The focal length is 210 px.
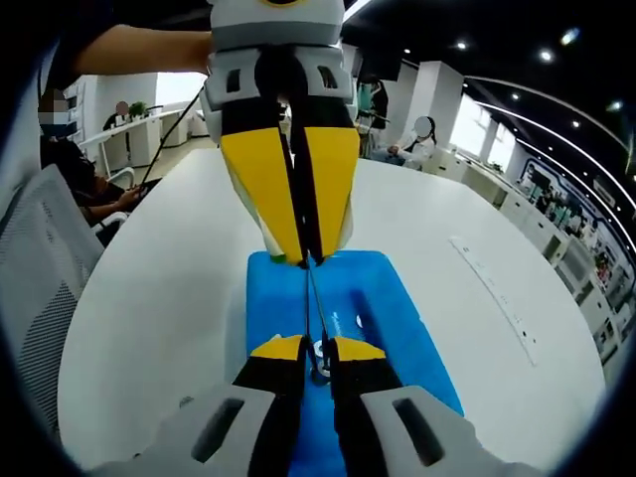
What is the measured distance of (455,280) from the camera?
0.845 ft

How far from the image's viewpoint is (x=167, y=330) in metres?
0.137

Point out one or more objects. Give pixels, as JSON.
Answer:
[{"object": "thin metal tweezers", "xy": [307, 302]}]

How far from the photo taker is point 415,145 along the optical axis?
75.59 inches

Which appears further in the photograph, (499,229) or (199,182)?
(499,229)

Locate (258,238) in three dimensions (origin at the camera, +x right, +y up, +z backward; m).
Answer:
(-0.077, 0.007, -0.258)

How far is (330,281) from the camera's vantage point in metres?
0.196

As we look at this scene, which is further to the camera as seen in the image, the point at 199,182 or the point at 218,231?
the point at 199,182

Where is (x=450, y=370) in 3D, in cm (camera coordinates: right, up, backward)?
(13.0, -12.6, -15.0)

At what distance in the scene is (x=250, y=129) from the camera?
0.065 metres

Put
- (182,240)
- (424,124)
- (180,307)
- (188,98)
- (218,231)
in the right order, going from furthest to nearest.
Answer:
(188,98), (424,124), (218,231), (182,240), (180,307)

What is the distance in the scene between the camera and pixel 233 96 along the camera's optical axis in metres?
0.068

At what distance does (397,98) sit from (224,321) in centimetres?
476.1

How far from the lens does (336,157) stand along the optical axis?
0.070 metres

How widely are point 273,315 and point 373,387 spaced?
130 millimetres

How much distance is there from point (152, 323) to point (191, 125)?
183.25 inches

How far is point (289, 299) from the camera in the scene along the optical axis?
191mm

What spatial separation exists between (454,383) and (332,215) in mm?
204
